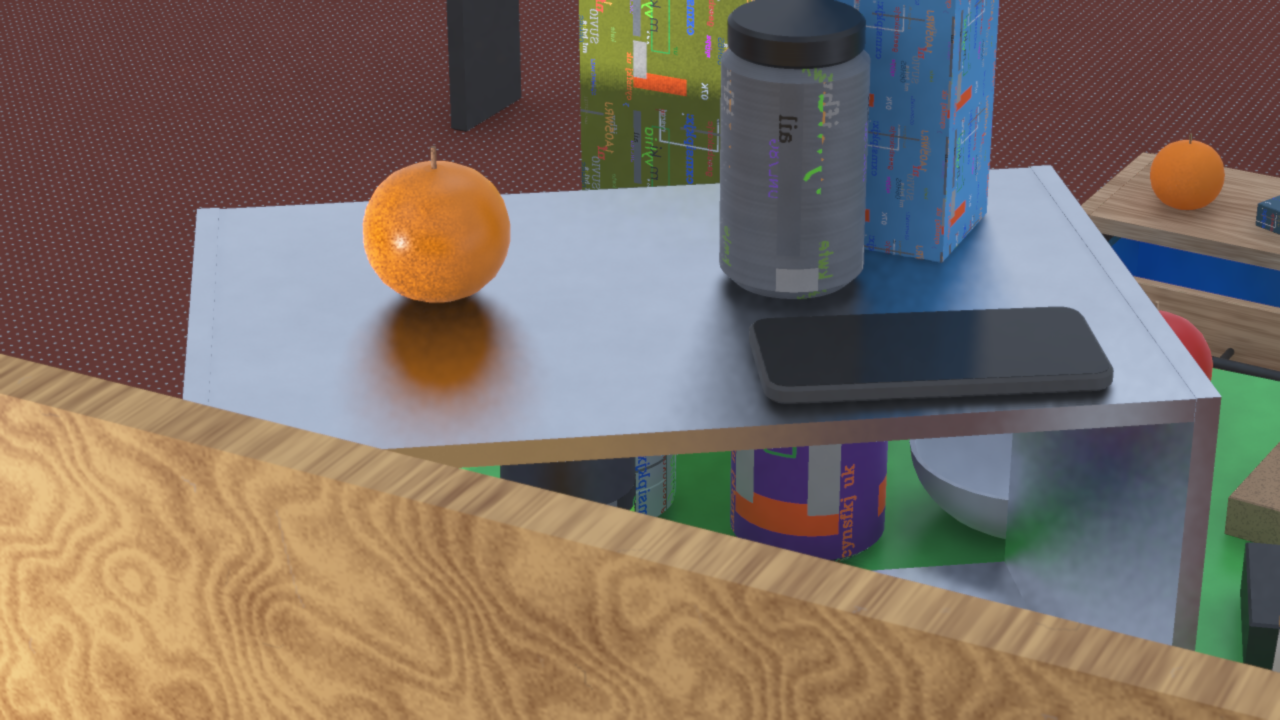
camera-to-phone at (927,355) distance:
1.1 metres
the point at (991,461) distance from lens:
1.5 metres
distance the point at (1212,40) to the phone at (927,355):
4.1 metres
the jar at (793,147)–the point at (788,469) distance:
0.3 metres
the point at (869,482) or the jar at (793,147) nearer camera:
The jar at (793,147)
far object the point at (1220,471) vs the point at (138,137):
The point at (138,137)
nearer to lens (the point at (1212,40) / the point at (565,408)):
The point at (565,408)
